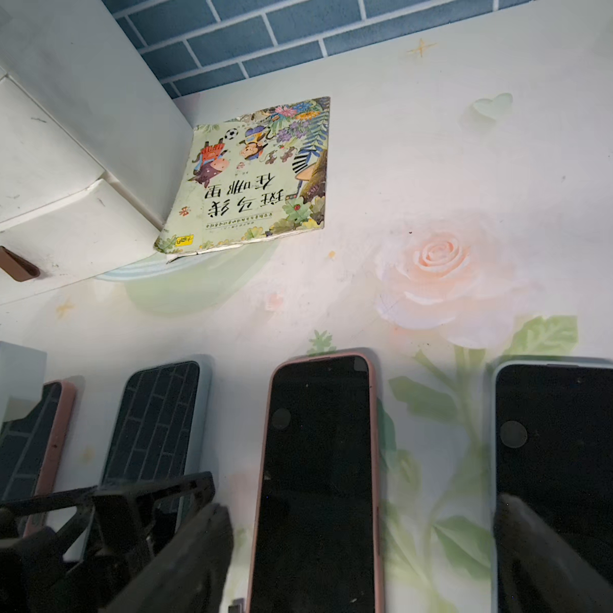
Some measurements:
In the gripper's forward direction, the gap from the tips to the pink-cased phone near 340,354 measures 14 cm.
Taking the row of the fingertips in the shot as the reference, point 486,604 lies below it.
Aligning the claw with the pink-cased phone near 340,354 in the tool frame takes 1 cm left and 4 cm down.
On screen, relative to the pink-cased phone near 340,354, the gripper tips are lower.
